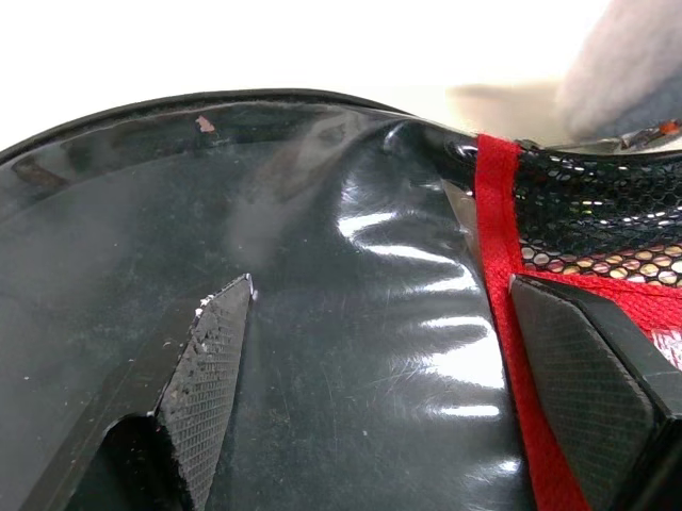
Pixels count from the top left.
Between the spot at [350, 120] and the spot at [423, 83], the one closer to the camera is the spot at [350, 120].
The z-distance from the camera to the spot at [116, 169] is 13.2 cm.
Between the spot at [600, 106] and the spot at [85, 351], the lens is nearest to the spot at [85, 351].
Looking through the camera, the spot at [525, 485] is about 8.6 cm away.
